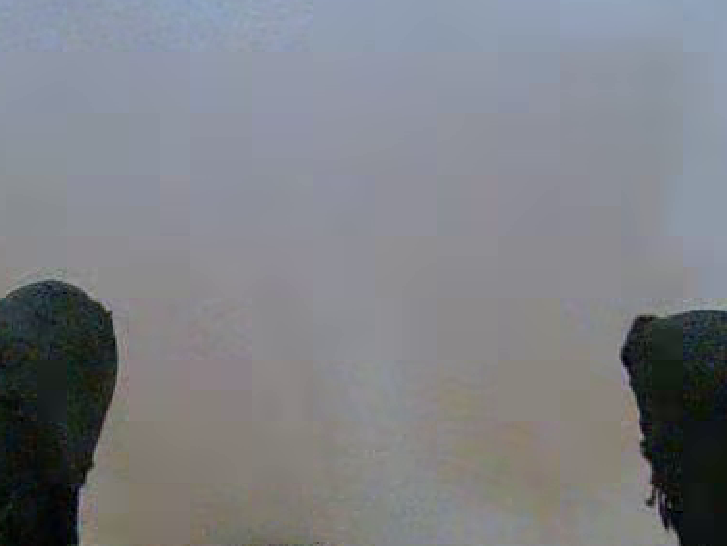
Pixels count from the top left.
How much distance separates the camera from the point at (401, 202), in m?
approx. 0.281 m
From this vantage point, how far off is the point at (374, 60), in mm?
approx. 241 mm
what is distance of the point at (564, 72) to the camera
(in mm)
approx. 227 mm
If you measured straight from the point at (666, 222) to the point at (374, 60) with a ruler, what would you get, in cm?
approx. 10.5 cm
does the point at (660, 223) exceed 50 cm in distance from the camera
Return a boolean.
false
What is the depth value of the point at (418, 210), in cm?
approx. 28.1 cm
